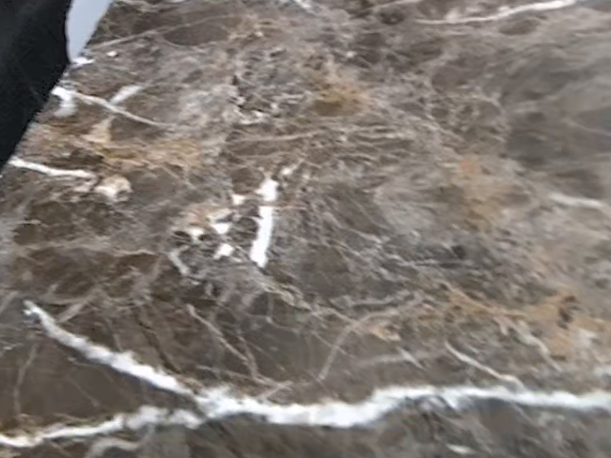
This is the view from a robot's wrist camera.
Give me the range from the camera to the point at x=315, y=255.

225 mm

How big is the depth gap between the point at x=496, y=166 and the point at x=527, y=284?

33 mm

what is distance between the point at x=10, y=94 and the point at x=527, y=284

291 mm

Looking at this photo, what's the depth of the point at x=278, y=12?

321 mm

